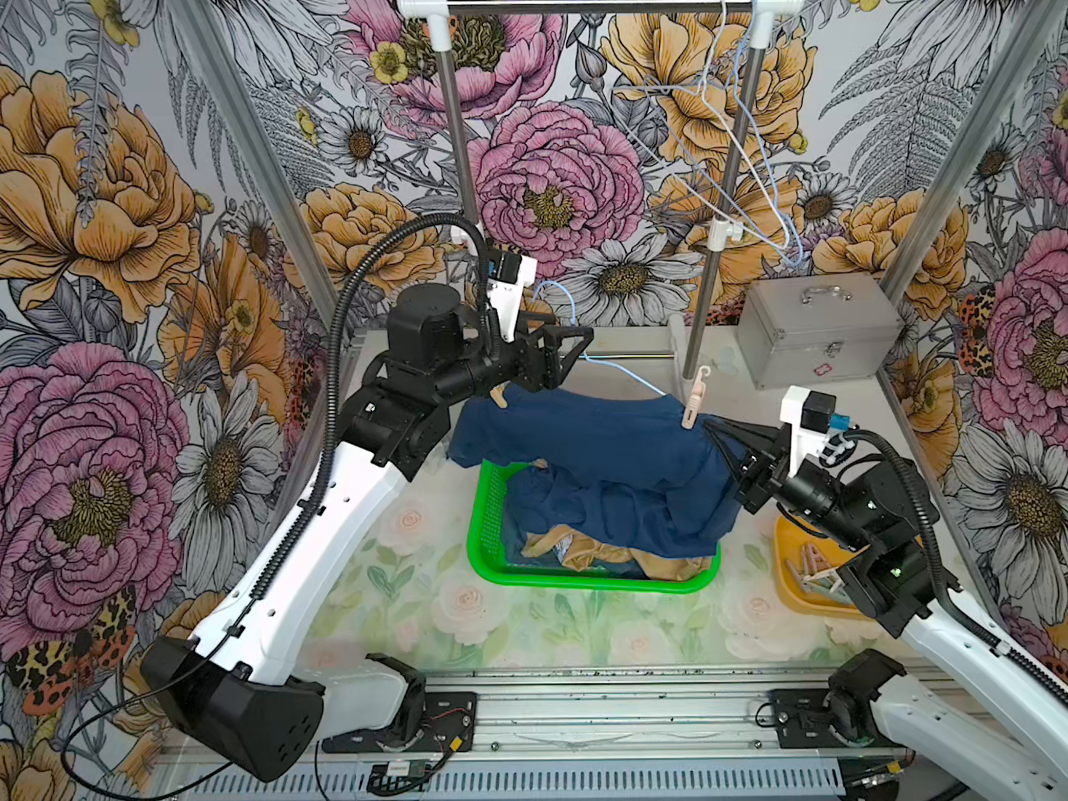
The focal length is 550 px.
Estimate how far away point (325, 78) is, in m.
0.86
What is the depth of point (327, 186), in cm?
100.7
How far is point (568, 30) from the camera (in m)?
0.82
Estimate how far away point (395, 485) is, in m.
0.48
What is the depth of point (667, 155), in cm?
96.4
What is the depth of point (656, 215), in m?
1.06
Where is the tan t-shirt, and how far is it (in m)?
(577, 554), 0.804 m
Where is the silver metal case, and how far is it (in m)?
(830, 339), 1.049 m
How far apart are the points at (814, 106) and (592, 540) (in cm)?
78.2
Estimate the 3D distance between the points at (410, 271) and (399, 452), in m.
0.77
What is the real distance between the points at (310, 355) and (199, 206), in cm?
39.3
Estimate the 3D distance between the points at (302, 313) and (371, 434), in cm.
75.9
